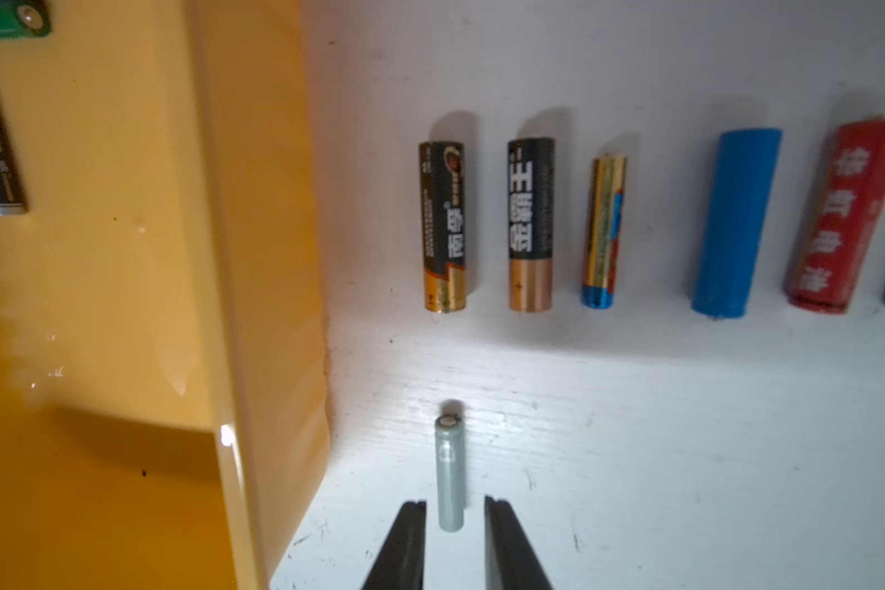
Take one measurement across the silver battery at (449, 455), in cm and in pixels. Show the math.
Actual size ≈ 4.4 cm
Edge pixels: (448, 413), (452, 531)
Size in pixels = √((452 − 448)² + (531 − 413)²) = 118 px
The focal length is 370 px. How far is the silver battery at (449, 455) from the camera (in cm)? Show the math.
Depth = focal length × actual size / size in pixels = 370 × 4.4 / 118 = 13.8 cm
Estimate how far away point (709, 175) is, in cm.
11.0
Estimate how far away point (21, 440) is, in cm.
16.1
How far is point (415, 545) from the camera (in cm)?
8.5
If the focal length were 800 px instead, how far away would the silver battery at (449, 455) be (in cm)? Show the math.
Depth = focal length × actual size / size in pixels = 800 × 4.4 / 118 = 29.8 cm
